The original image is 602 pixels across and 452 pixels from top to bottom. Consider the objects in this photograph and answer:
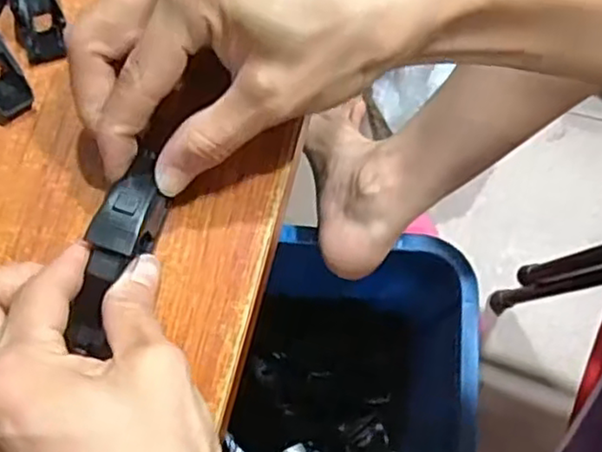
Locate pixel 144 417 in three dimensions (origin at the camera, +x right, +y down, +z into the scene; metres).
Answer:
(-0.044, 0.054, 0.187)

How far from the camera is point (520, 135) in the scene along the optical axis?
1.492 ft

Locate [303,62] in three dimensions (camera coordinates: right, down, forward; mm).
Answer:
(1, -52, 223)

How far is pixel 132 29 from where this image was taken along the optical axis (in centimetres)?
23.5

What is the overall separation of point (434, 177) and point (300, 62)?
0.896 feet

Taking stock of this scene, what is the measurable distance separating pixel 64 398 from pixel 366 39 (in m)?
0.144

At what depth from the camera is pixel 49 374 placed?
7.25 inches

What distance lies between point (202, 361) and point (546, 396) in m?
0.689

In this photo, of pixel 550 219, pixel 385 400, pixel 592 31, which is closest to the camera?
pixel 592 31

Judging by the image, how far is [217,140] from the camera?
0.236 metres

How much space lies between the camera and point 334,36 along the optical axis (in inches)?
8.75

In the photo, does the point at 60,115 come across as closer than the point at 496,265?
Yes

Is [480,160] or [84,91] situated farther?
[480,160]

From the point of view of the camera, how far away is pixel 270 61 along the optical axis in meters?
0.222

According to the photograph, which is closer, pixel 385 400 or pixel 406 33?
pixel 406 33

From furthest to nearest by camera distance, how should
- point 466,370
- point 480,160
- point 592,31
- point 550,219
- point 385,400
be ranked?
point 550,219, point 385,400, point 466,370, point 480,160, point 592,31

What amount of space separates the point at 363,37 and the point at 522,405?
712 millimetres

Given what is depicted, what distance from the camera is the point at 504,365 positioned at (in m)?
0.842

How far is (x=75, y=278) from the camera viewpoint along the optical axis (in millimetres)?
225

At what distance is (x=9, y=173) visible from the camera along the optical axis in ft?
0.872

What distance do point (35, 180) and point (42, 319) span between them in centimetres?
8.3

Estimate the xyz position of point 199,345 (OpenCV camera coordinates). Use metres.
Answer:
(-0.038, 0.044, 0.248)

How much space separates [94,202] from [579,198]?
735 millimetres
